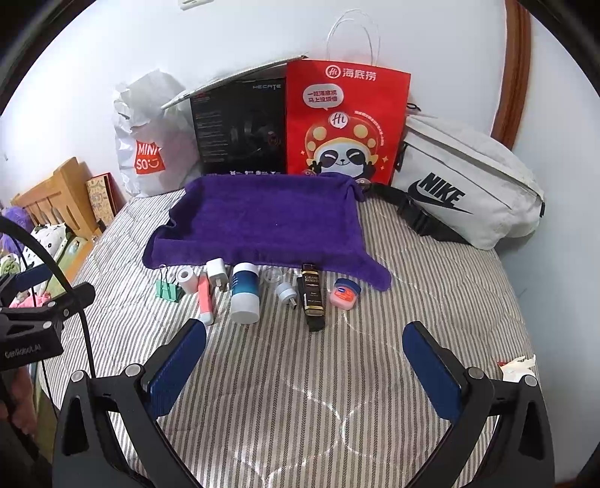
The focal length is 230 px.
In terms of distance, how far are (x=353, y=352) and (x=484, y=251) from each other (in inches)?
14.27

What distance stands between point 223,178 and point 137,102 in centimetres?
26.4

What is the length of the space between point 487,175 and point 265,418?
1.624 feet

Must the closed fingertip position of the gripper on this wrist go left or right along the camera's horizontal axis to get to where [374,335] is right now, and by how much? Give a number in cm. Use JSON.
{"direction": "right", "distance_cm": 8.6}

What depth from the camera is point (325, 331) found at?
0.274 meters

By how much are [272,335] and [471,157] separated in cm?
44.0

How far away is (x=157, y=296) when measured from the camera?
0.976 ft

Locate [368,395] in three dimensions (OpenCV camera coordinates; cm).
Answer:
(7.1, 15.7, 21.6)

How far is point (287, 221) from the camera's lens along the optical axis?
0.405 meters

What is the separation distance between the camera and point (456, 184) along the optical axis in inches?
13.62

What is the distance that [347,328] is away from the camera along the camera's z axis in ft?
0.909

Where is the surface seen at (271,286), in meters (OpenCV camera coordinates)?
(-0.047, 0.044, 0.319)

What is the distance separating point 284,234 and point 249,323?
6.44 inches

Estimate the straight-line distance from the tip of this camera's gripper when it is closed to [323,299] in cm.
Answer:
18.0

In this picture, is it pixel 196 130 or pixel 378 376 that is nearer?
pixel 378 376

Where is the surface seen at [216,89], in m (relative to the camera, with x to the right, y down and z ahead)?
(-0.177, -0.334, 0.351)

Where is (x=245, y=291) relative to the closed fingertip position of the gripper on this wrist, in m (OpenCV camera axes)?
(-0.073, 0.008, 0.143)

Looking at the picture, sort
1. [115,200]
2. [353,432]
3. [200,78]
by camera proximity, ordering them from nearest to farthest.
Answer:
[353,432] < [200,78] < [115,200]

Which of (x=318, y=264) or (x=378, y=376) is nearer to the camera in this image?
(x=378, y=376)

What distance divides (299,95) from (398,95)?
186mm

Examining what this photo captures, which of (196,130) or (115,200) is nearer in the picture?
(196,130)

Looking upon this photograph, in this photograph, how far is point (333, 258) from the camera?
31.7 centimetres

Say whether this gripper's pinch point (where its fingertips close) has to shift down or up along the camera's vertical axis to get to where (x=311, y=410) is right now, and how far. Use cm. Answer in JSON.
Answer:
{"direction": "down", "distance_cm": 13.0}

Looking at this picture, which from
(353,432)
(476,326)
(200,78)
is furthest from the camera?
(200,78)

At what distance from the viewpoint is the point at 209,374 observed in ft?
0.750

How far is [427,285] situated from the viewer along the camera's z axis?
318 millimetres

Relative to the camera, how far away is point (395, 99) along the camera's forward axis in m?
0.334
